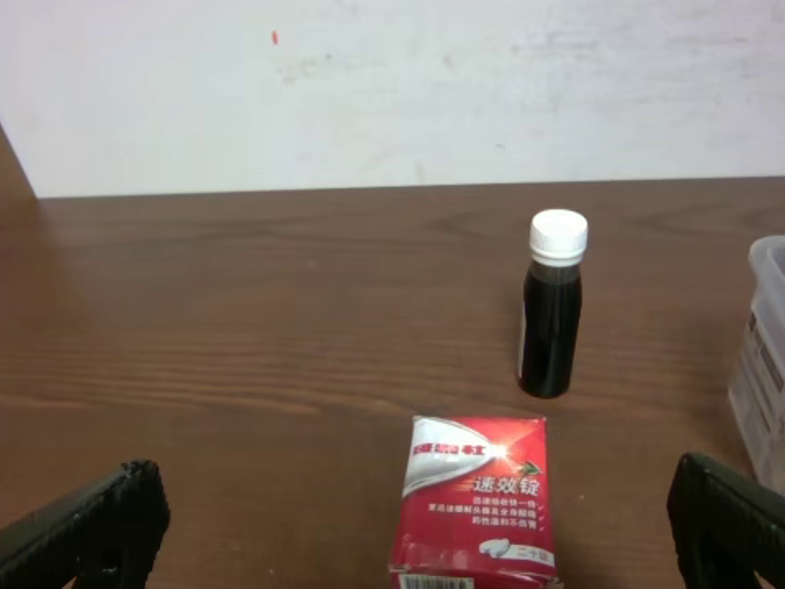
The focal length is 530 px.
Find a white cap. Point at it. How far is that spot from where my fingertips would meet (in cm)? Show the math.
Where the fingertips would meet: pixel (399, 483), depth: about 9.5 cm
White cap: pixel (558, 226), depth: about 28.0 cm
Ahead = object depth - fingertip depth = 28.0 - 9.5 = 18.5 cm
Right of the fingertips: about 8.2 cm
Down from the fingertips: about -7.0 cm
Distance = sqrt(ahead^2 + right^2 + down^2) = sqrt(18.5^2 + 8.2^2 + (-7.0)^2) = 21.4 cm
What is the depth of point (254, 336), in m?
0.41
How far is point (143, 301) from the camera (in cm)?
45.9
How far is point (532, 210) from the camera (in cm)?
54.4
